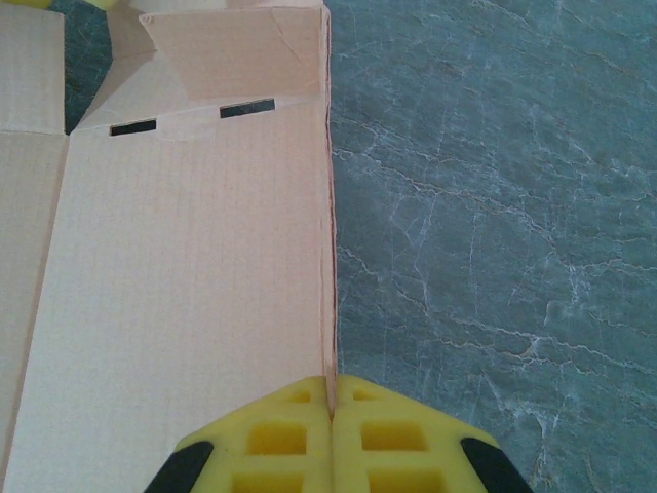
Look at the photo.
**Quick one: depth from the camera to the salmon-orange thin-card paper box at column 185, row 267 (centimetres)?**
It's roughly 14.0 centimetres from the lens.

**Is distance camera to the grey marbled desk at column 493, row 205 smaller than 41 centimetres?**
Yes

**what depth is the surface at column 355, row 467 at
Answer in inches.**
2.3 inches or so.

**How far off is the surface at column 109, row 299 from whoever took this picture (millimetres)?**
Looks like 135 millimetres.

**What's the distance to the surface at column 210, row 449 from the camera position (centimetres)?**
Estimated at 6.2 centimetres.

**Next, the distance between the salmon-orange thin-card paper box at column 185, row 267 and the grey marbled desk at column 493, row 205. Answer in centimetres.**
Somewhere around 14.6 centimetres.

